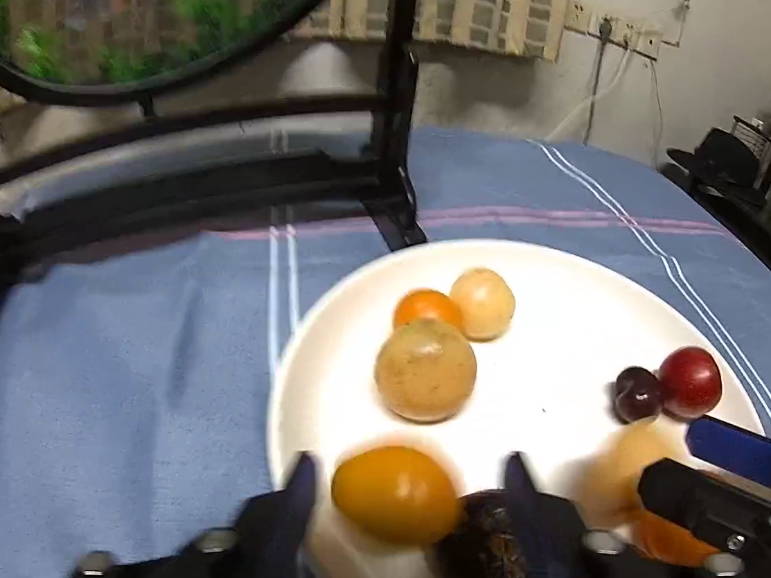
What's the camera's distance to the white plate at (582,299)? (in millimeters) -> About 259 mm.
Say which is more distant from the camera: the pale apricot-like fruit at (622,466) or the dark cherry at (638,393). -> the dark cherry
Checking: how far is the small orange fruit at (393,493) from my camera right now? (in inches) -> Roughly 5.0 in from the viewpoint.
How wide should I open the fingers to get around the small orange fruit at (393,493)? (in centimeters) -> Just about 4.2 cm.
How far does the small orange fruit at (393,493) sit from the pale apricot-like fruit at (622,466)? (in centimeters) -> About 10.1 cm.
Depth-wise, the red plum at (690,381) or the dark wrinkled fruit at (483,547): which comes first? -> The dark wrinkled fruit is closest.
